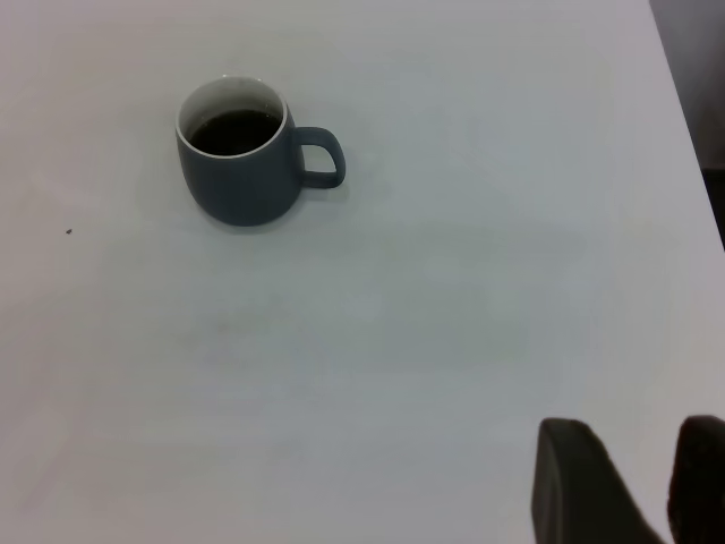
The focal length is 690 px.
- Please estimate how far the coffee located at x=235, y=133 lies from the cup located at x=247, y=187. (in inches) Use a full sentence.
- The distance separating the coffee located at x=235, y=133 and the cup located at x=247, y=187 is roughly 2.6 in.
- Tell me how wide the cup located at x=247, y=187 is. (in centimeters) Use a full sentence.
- The width across the cup located at x=247, y=187 works out to 9.7 cm.
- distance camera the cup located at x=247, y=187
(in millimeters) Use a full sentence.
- The cup located at x=247, y=187 has a depth from the camera of 520 mm.
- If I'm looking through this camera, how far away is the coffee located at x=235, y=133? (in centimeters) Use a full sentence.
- The coffee located at x=235, y=133 appears at a camera distance of 56.1 cm.
